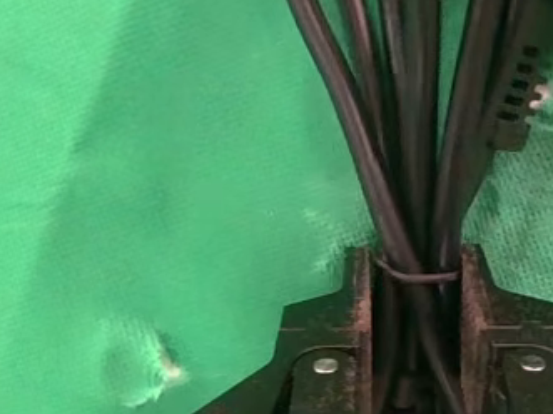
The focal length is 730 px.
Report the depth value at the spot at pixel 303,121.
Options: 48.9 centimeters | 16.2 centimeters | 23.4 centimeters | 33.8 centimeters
16.2 centimeters

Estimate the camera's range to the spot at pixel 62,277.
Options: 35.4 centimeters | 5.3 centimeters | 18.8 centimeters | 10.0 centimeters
18.8 centimeters

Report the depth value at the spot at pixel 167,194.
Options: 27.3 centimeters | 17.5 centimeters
17.5 centimeters

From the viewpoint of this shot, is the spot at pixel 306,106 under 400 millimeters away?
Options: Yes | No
Yes

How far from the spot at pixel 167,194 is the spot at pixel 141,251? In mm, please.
16 millimeters

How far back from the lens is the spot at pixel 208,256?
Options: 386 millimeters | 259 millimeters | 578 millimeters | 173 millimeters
173 millimeters

